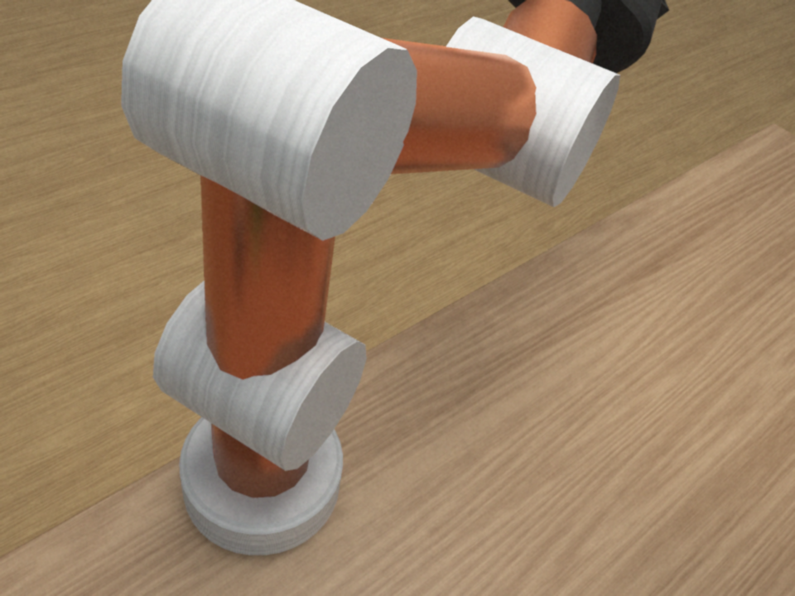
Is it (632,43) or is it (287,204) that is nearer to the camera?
(287,204)

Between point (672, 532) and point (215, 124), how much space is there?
0.397 meters

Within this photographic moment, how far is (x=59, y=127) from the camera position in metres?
1.751

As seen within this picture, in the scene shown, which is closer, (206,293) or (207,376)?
(206,293)

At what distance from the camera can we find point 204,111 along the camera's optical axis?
25.2 centimetres

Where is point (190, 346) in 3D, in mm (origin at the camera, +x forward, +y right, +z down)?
(362, -98, 23)

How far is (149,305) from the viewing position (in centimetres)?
143.1

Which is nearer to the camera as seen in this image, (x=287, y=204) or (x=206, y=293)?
(x=287, y=204)

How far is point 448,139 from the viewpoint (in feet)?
1.058

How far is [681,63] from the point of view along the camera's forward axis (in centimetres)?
235.2

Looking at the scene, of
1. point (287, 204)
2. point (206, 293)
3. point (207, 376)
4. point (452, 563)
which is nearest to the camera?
point (287, 204)

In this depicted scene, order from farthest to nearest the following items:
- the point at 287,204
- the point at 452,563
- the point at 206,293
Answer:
the point at 452,563, the point at 206,293, the point at 287,204

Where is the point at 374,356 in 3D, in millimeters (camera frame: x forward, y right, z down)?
(558, -17, 43)

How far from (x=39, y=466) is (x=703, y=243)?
1.017 metres

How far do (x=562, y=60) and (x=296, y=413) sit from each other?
0.699 feet

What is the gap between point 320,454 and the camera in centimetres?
45.7

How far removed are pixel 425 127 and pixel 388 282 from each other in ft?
4.088

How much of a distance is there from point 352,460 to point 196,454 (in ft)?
0.336

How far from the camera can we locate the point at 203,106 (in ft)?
0.826

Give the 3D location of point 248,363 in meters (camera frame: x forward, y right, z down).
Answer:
(0.345, -0.068, 0.030)

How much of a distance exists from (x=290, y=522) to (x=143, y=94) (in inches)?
10.13

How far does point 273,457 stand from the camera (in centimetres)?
36.2

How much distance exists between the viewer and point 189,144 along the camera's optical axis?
26.3 cm
